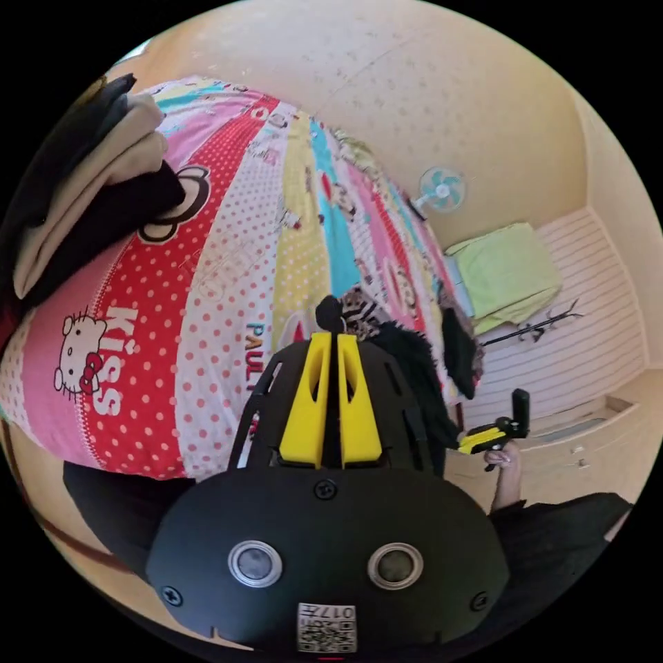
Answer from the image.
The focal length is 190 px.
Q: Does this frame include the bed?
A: Yes
